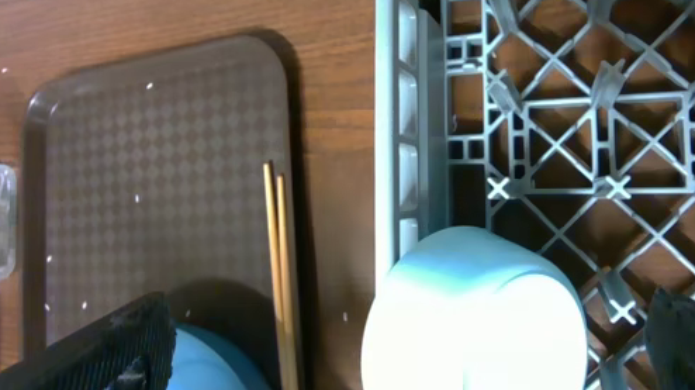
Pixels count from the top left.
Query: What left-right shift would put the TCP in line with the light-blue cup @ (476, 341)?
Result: Right 1.0 inches.
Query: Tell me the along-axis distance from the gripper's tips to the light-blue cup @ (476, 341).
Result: 2.7 inches.
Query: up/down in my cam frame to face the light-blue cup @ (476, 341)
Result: Down.
